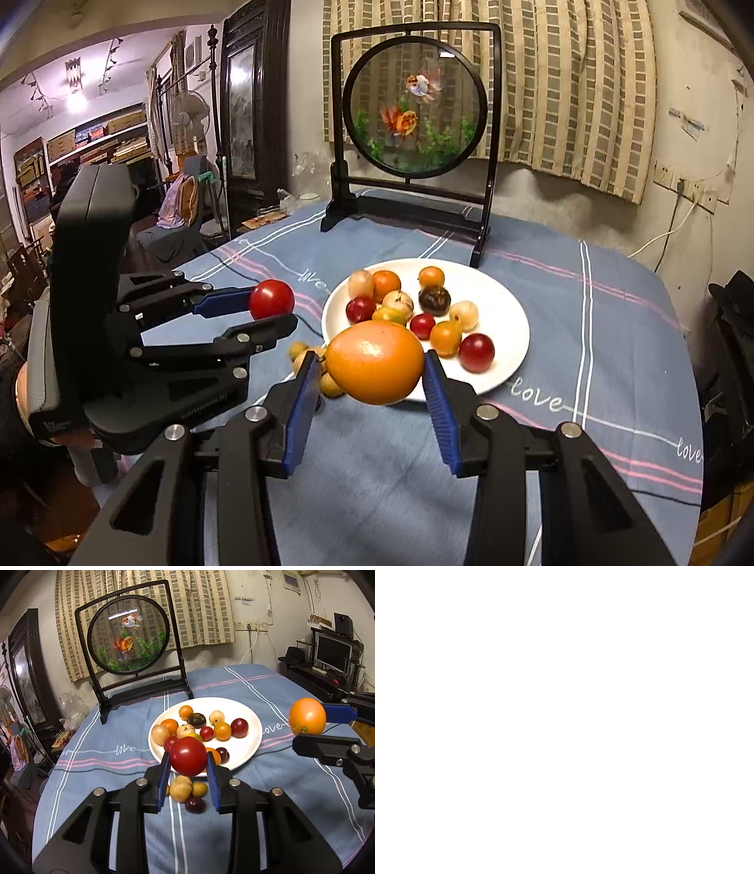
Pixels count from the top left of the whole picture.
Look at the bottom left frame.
If you measured from the camera, would the red fruit at pixel column 188, row 756 or the plate at pixel column 254, row 731 be closer?
The red fruit
If you measured from the camera, would the point at column 144, row 629 or the point at column 221, row 639 be closer?
The point at column 144, row 629
If you measured from the camera, would the point at column 101, row 701 or the point at column 203, row 756 be closer?
The point at column 203, row 756
